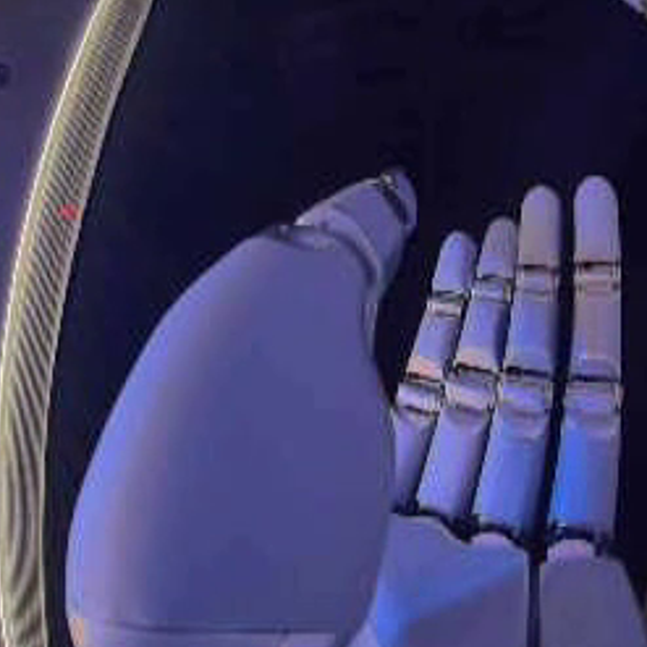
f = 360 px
Estimate the camera's range to pixel column 85, row 192. (Unit: centimeters) No need to be exact.
Answer:
116 cm.
Estimate the camera's range to pixel column 197, row 37. (Unit: centimeters) No need to be exact.
Answer:
98 cm.
Estimate the camera's range to pixel column 45, row 116. (Unit: centimeters) No need to be exact.
Answer:
104 cm.
Estimate the camera's range to pixel column 48, row 189. (Unit: centimeters) No need to be exact.
Answer:
107 cm.
